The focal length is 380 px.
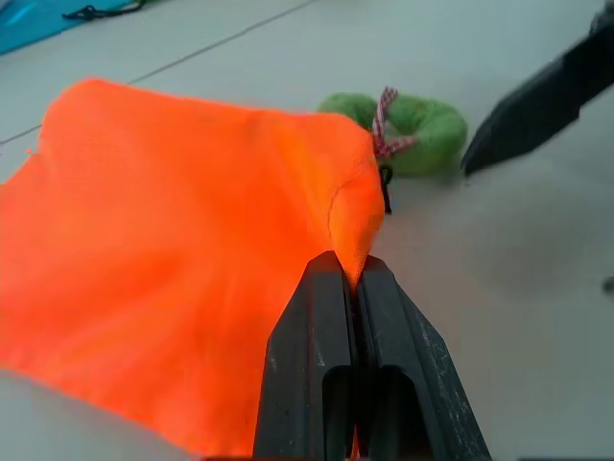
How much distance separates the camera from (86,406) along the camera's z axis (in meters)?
0.122

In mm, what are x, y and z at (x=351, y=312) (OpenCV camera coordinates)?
(9, 15, 73)

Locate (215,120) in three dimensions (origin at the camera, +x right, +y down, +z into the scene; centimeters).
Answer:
(-4.0, -4.9, 16.5)

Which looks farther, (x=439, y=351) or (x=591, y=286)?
(x=591, y=286)

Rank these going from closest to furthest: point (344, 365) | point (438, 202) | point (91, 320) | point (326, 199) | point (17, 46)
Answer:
point (344, 365) < point (326, 199) < point (91, 320) < point (438, 202) < point (17, 46)

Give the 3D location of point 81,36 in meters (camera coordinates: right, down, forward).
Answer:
(-0.188, -0.164, 0.311)

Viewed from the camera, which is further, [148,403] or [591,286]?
[591,286]

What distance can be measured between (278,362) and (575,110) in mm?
152

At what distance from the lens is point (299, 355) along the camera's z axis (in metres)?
0.063

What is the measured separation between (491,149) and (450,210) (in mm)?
30

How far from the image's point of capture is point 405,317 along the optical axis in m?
0.070

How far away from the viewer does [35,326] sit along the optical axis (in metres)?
0.138

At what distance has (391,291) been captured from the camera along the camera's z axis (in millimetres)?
75

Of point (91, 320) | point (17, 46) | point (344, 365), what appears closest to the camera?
point (344, 365)

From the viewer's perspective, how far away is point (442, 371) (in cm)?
6.2

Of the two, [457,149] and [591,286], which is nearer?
[591,286]

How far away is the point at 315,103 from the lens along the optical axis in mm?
222

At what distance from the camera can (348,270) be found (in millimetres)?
83

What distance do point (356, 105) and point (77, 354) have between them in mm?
162

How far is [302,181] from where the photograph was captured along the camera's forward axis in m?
0.130

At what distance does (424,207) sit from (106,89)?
16.2cm

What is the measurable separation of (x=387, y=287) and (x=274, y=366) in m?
0.028

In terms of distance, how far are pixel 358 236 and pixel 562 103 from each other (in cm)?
11.4
